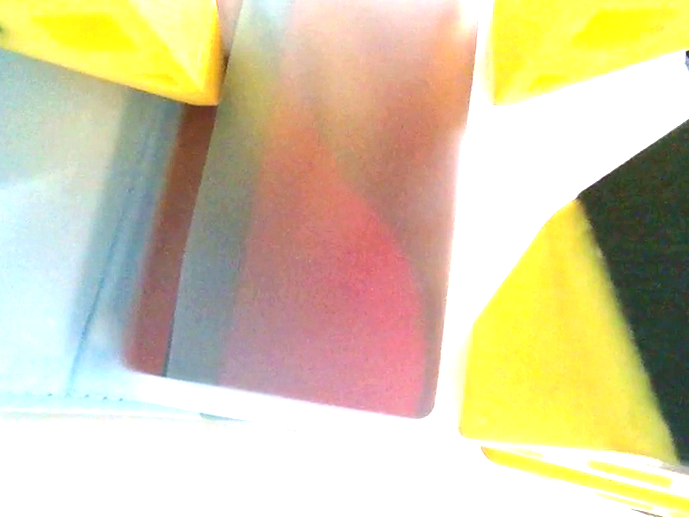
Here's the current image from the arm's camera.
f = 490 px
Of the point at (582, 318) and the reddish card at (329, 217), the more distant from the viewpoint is the reddish card at (329, 217).
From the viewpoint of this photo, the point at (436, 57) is nine centimetres away.
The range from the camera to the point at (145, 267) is nine centimetres.
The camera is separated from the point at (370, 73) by nine centimetres.
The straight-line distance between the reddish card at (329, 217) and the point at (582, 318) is four centimetres.
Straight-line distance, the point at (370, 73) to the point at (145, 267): five centimetres.
